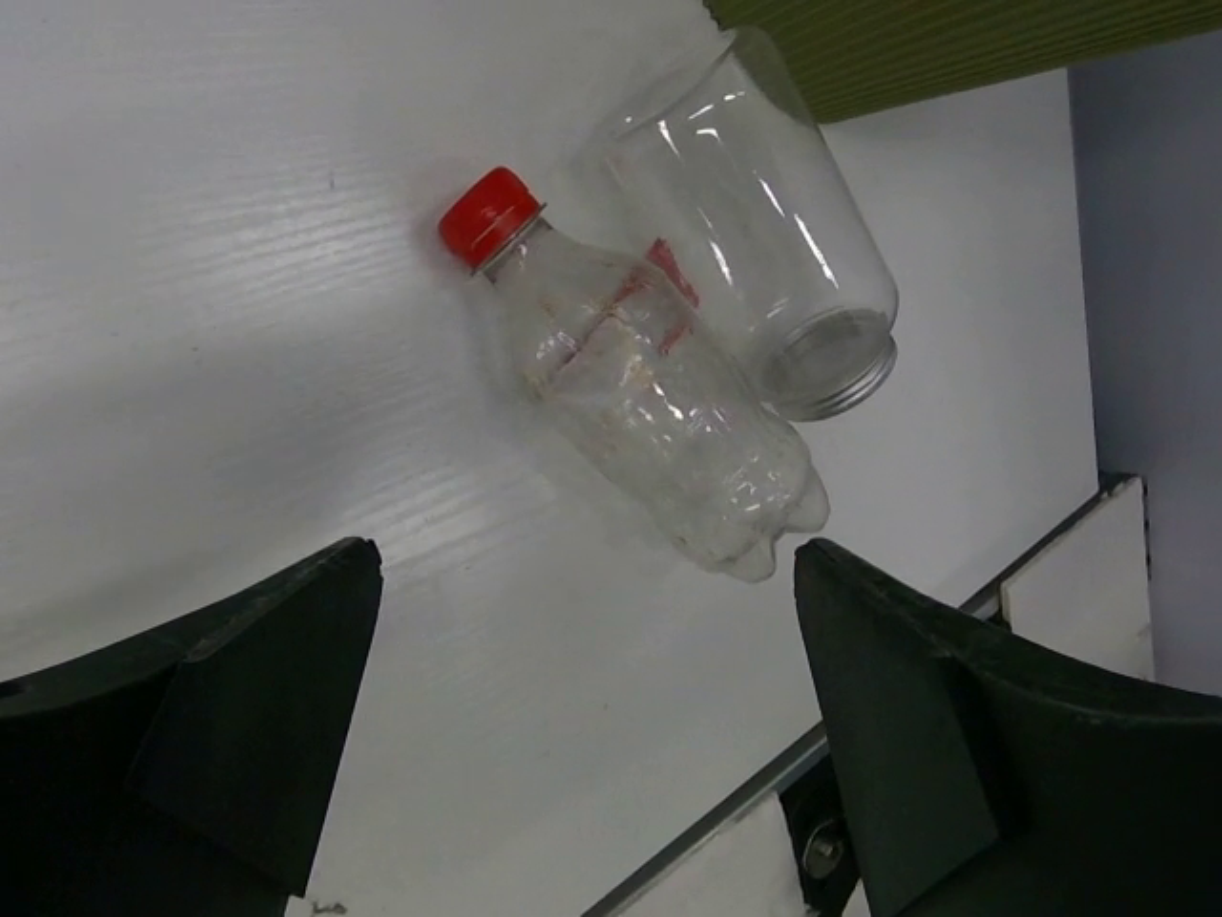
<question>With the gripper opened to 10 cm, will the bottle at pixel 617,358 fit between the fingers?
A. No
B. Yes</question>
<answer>B</answer>
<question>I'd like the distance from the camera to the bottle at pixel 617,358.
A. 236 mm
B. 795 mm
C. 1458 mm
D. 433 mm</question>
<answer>A</answer>
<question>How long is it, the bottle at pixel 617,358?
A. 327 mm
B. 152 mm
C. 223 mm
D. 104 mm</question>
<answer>B</answer>
